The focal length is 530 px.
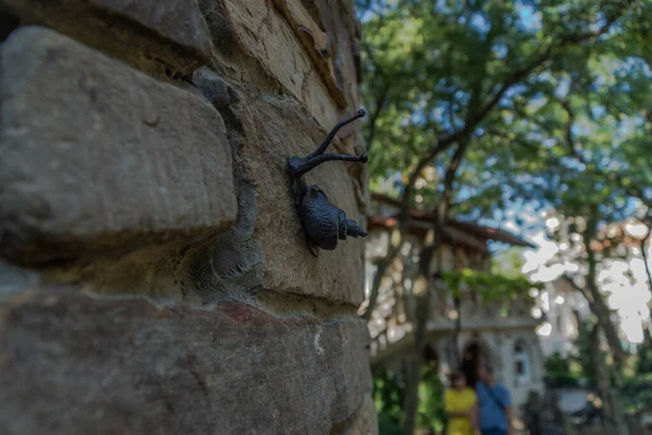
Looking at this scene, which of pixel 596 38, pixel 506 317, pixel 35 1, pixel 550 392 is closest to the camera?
pixel 35 1

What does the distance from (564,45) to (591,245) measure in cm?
730

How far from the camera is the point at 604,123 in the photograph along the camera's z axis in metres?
9.27

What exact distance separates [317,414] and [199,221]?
552 millimetres

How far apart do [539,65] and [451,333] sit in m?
7.30

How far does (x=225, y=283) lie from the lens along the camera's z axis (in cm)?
90

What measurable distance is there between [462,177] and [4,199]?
32.8 feet

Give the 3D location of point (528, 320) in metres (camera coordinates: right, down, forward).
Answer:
(5.55, 2.81, 14.42)

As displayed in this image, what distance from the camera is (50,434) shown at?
51 cm

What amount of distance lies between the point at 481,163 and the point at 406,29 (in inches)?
131

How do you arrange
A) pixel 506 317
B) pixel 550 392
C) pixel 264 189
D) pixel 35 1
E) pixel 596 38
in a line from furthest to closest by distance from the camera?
pixel 506 317 → pixel 550 392 → pixel 596 38 → pixel 264 189 → pixel 35 1

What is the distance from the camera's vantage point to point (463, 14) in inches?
269

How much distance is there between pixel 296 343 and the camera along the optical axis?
1.02 m

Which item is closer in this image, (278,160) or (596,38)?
(278,160)

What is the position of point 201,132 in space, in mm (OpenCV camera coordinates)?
(-181, -124, 766)

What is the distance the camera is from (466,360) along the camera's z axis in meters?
14.2

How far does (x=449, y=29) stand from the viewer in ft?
22.3

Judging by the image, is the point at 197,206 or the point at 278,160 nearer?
the point at 197,206

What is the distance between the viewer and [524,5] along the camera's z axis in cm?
610

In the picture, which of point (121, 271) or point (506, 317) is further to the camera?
point (506, 317)

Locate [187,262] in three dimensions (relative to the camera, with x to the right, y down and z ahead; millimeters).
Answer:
(-221, 72, 841)

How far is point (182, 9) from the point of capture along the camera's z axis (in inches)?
29.9

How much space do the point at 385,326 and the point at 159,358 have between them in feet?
38.2
